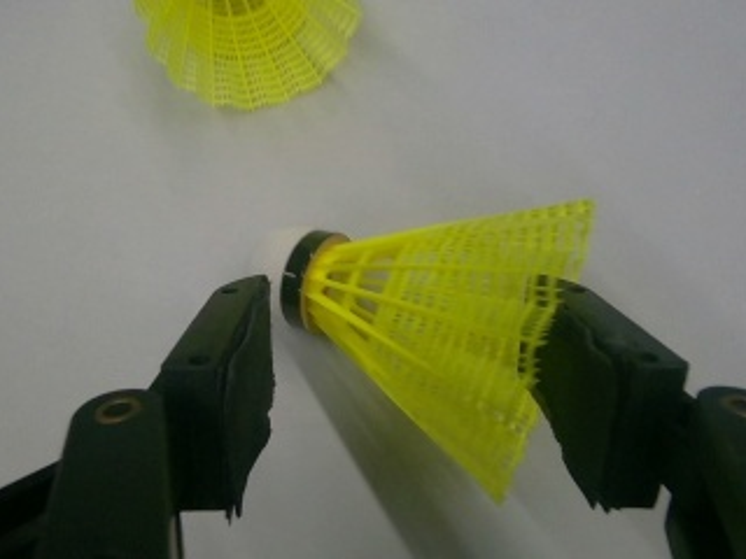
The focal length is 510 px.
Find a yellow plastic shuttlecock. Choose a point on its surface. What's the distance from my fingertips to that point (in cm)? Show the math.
Where the fingertips would meet: pixel (393, 308), depth ≈ 11.2 cm
Yellow plastic shuttlecock: pixel (250, 52), depth ≈ 17.4 cm
Forward = object depth - fingertip depth = 17.4 - 11.2 = 6.2 cm
Right of the fingertips ≈ -4.4 cm
Down from the fingertips ≈ -8.5 cm
Straight-line distance = √(forward² + right² + down²) = √(6.2² + (-4.4)² + (-8.5)²) = 11.4 cm
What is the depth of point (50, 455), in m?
0.136
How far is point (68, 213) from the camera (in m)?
0.163
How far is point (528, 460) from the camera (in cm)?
12.9
